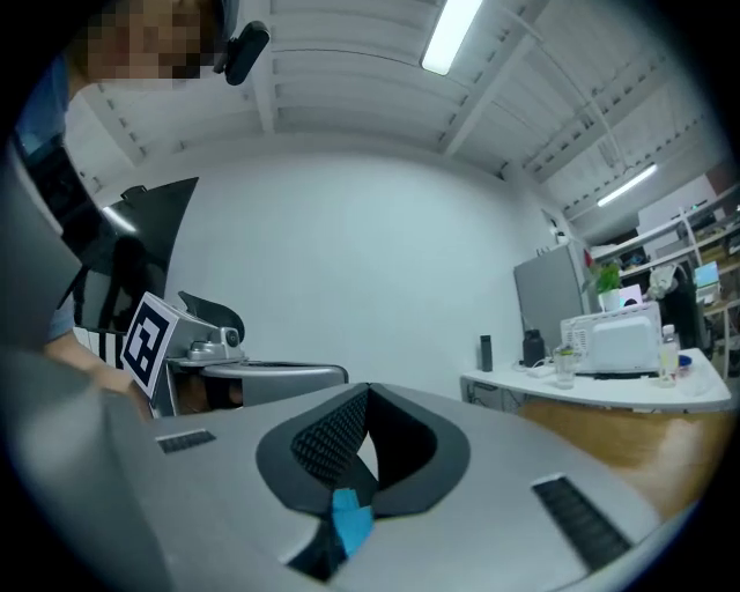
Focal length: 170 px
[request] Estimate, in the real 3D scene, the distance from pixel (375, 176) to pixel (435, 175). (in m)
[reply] 0.570m
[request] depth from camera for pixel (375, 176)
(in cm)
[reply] 116.0cm
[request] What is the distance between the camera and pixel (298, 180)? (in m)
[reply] 1.047m
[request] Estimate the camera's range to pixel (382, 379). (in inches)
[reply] 34.0in
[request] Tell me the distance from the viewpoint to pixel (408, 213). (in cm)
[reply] 112.7cm
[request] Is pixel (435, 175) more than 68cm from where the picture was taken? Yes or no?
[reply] yes
